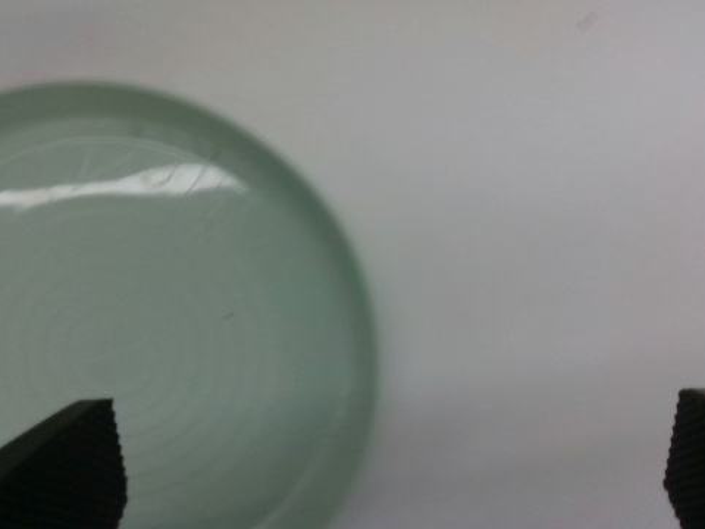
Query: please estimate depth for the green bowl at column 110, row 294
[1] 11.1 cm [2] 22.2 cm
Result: 2
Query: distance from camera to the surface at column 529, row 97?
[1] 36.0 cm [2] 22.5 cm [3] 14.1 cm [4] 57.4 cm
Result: 2
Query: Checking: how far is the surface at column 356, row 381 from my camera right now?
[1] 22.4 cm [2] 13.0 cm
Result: 1
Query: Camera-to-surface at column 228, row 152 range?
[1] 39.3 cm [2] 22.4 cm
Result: 2
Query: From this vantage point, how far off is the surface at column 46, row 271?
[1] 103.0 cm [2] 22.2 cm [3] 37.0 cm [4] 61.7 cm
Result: 2
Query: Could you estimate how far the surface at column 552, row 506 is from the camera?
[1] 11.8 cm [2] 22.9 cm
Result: 2
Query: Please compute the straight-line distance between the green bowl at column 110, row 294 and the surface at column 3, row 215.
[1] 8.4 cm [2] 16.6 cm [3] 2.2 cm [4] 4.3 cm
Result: 4
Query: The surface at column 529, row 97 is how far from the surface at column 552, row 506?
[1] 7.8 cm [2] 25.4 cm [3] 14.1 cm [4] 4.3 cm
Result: 3
